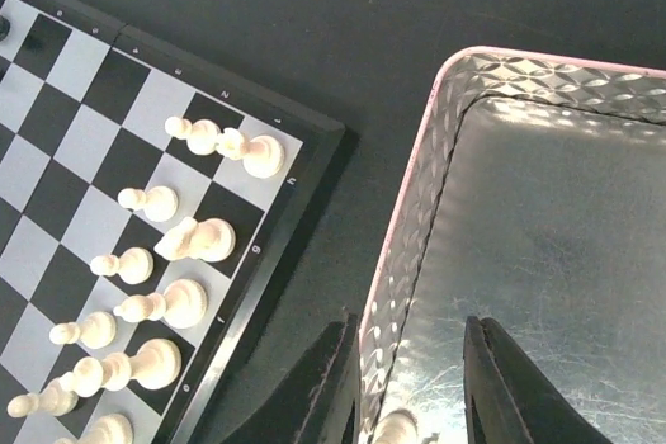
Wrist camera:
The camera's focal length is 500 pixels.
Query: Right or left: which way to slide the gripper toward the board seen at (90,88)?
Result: Left
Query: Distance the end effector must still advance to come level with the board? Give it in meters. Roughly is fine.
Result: 0.17 meters
